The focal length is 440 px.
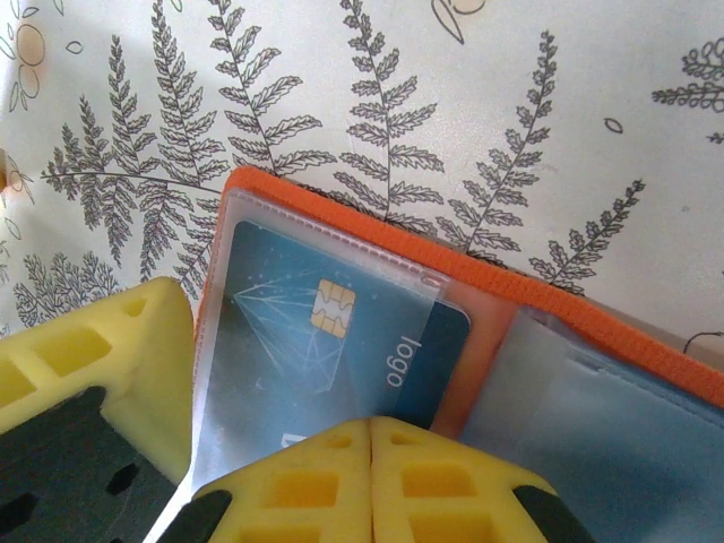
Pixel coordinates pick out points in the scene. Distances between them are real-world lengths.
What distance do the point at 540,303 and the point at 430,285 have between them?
0.020 meters

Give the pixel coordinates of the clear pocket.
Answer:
(283, 243)

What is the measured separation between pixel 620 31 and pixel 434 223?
0.042 metres

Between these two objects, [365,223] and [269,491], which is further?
[365,223]

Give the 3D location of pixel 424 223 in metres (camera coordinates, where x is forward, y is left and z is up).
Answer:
(0.088, -0.012, 0.009)

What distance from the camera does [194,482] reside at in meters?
0.128

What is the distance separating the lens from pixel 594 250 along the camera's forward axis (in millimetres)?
76

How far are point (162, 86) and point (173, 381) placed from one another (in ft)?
0.236

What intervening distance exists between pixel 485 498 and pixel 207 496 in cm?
3.9

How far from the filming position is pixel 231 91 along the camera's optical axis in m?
0.100

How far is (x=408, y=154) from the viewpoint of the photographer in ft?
0.282

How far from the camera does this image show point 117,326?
0.270ft

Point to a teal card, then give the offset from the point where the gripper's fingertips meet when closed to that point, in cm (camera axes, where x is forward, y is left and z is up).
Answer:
(322, 339), offset (0.1, 1.0, 2.1)

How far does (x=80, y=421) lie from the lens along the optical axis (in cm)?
6.5

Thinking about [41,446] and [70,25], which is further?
[70,25]

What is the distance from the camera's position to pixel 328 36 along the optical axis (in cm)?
8.8

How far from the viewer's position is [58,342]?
0.077 meters

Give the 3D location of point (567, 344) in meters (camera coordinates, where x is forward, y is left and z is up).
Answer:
(0.075, -0.035, -0.013)

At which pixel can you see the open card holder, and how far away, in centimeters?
(373, 232), 8.8 centimeters

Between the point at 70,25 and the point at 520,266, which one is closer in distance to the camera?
the point at 520,266
